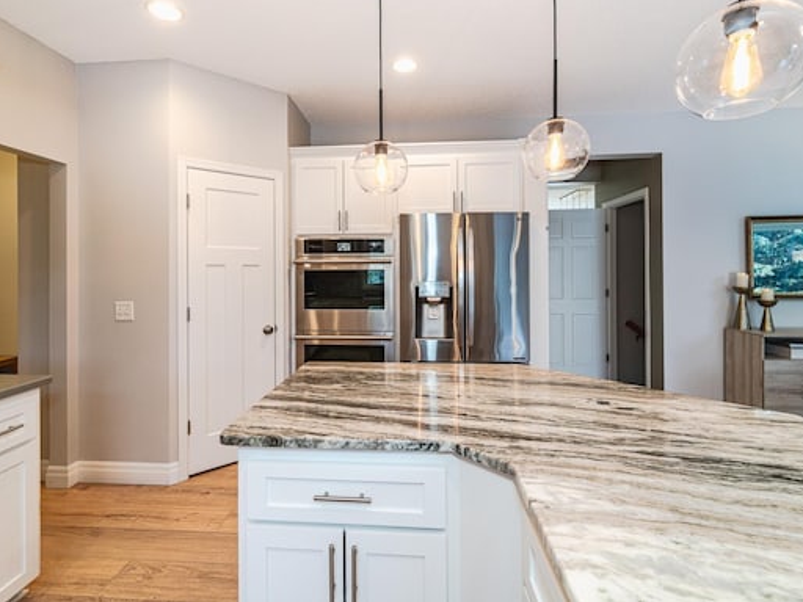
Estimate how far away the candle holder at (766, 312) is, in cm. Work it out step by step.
Edges: (767, 298), (765, 332)
True size ≈ 25.4 cm
Size in pixels = sqrt((767 - 765)^2 + (332 - 298)^2) = 34 px
Focal length ≈ 470 px
Depth = focal length * true size / size in pixels = 470 * 25.4 / 34 = 351.1 cm
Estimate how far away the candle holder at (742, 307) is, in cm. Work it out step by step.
Edges: (740, 286), (741, 330)
True size ≈ 34.1 cm
Size in pixels = sqrt((741 - 740)^2 + (330 - 286)^2) = 44 px
Depth = focal length * true size / size in pixels = 470 * 34.1 / 44 = 364.2 cm
